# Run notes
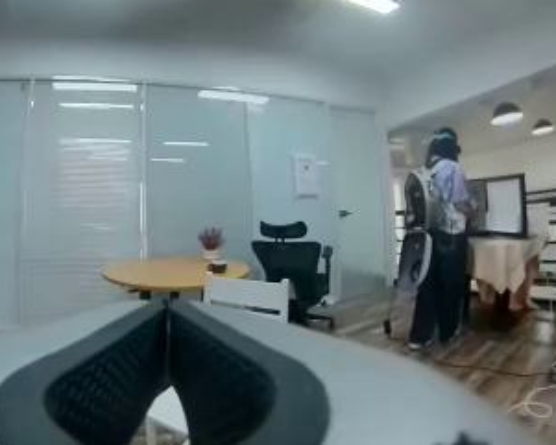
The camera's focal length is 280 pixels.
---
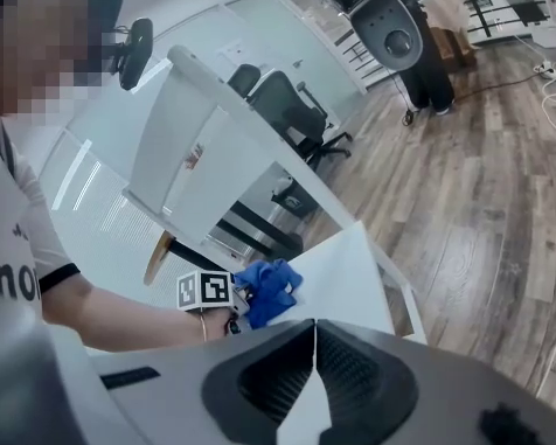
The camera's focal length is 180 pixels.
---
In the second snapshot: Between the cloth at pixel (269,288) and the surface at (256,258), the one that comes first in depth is the cloth at pixel (269,288).
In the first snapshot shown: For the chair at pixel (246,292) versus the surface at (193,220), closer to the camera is the chair at pixel (246,292).
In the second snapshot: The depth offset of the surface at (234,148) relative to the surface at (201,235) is -0.15 metres.
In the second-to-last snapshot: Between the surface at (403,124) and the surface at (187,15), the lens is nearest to the surface at (187,15).
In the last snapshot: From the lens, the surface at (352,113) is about 2.10 metres away.
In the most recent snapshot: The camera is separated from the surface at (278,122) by 1.26 metres.
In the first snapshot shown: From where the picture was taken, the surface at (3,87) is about 1.47 metres away.
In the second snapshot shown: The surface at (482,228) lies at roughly 0.36 metres from the camera.
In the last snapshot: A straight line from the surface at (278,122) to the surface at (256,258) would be 1.23 metres long.
